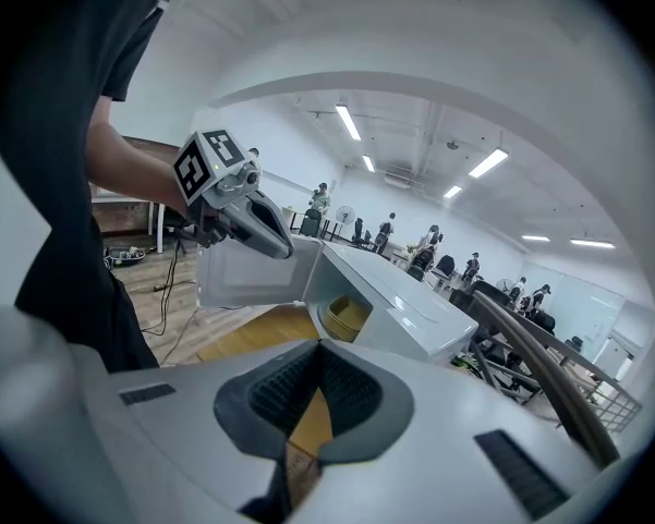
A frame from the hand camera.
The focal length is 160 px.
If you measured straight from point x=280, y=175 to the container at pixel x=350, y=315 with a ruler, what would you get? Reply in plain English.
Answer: The real-world distance between point x=280, y=175 and the container at pixel x=350, y=315 is approximately 4.15 m.
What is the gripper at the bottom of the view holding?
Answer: Nothing, it looks empty
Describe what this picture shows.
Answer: A fisheye view over a gripper shows a person in dark clothes holding a second gripper with black-and-white markers beside an open white cabinet-like box, with several people and chairs in a large white room behind.
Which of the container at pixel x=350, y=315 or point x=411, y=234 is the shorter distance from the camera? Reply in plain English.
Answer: Weighing the container at pixel x=350, y=315 against point x=411, y=234 for camera distance, the nearer is the container at pixel x=350, y=315.
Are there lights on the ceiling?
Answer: Yes, several long ones
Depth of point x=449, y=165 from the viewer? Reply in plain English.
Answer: From where the picture was taken, point x=449, y=165 is about 3.63 m away.
